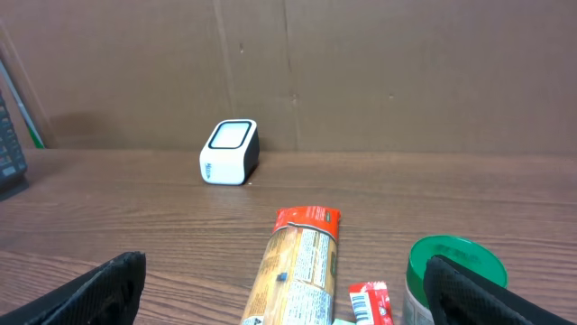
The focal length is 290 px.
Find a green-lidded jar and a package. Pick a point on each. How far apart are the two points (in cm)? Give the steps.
Green-lidded jar: at (455, 247), depth ≈ 23.3 cm
Package: at (291, 296), depth ≈ 26.5 cm
Difference across the image ≈ 14.2 cm
Depth difference = 26.5 - 23.3 = 3.2 cm
Distance = sqrt(difference across the image^2 + depth difference^2) = sqrt(14.2^2 + 3.2^2) = 14.6 cm
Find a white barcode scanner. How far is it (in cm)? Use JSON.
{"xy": [229, 153], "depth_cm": 52.5}
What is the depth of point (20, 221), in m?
0.502
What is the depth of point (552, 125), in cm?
49.8
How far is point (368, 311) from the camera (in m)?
0.241
